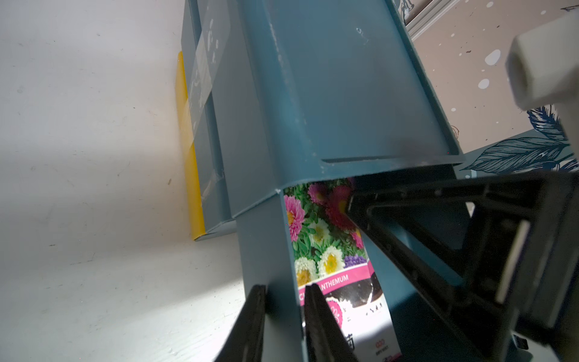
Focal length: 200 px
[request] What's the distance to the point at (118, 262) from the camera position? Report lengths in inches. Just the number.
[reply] 8.2
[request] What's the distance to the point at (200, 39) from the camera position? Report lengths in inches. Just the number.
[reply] 6.3
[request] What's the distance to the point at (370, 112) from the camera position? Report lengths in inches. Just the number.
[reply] 4.8
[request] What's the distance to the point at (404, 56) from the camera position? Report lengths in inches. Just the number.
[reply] 6.6
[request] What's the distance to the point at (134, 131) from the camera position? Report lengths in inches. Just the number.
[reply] 10.0
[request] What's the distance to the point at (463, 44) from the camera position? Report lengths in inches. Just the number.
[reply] 23.2
